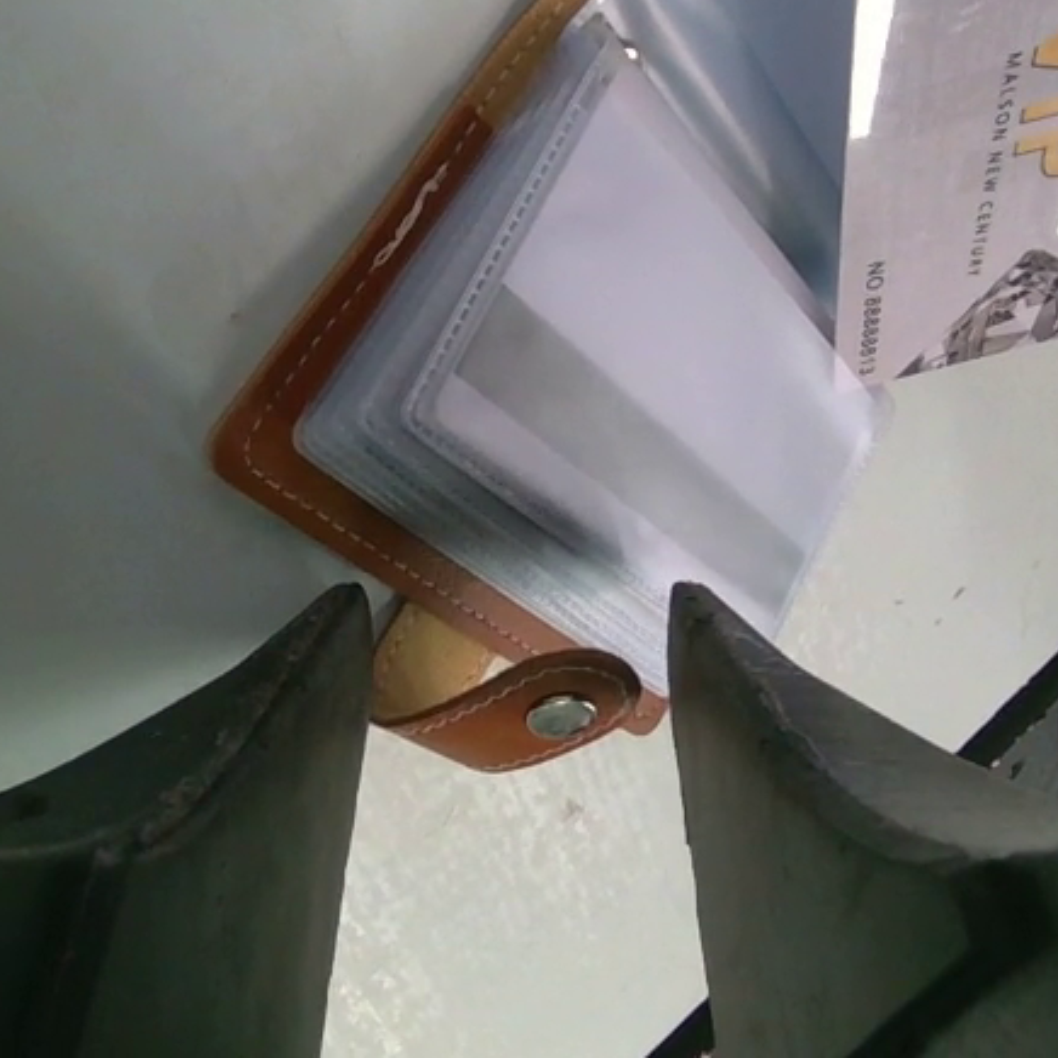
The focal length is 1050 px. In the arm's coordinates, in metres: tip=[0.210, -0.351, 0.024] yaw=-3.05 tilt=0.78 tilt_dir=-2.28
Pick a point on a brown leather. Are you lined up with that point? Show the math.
Brown leather: at (467, 729)
Where the gripper would land if lowered straight down: (516, 603)
Gap right in the image ≈ -0.012 m
Gap up in the image ≈ -0.013 m
Image right, in the arm's axes = (cos(yaw), sin(yaw)) = (cos(-3.05), sin(-3.05)) = (-0.996, -0.091)
Image up, in the arm's axes = (-sin(yaw), cos(yaw)) = (0.091, -0.996)
Move = gap right × image right + gap up × image up = -0.012 × (-0.996, -0.091) + (-0.013) × (0.091, -0.996) = (0.011, 0.014) m
Target = tip + move = (0.210, -0.351) + (0.011, 0.014) = (0.221, -0.337) m
Length of the move = √(0.011² + 0.014²) = 0.018 m
Lined up (within 0.02 m)? 0.018 < 0.02, so yes
